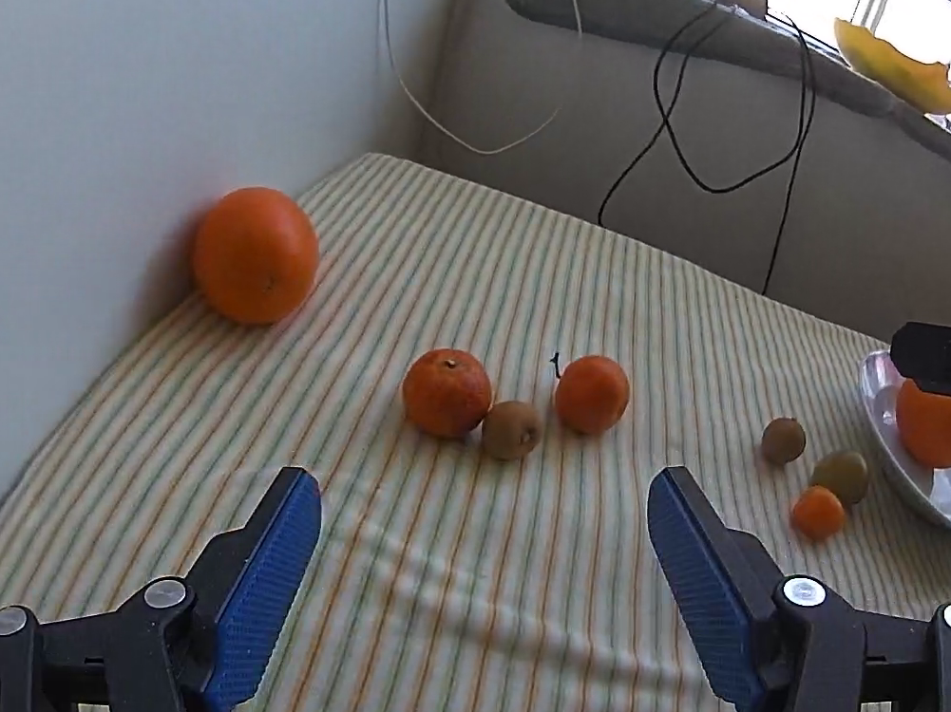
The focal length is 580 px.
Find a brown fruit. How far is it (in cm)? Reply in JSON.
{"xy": [514, 427], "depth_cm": 24.0}
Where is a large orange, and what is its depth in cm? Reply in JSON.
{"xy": [256, 243], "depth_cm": 24.8}
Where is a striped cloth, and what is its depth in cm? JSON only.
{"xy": [472, 603], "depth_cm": 19.0}
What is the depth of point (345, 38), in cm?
34.8
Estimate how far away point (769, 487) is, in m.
0.27
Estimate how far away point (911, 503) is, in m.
0.27
